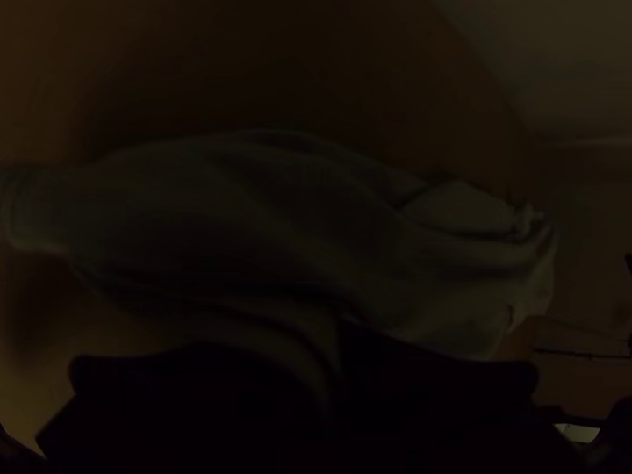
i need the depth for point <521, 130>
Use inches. Point <521, 130> sits about 19.2 in away.
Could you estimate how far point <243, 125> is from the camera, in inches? I'd estimate 3.9 in.
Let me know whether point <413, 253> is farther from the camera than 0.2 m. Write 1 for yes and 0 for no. 0
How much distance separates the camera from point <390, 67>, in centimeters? Its depth is about 17.3 cm.
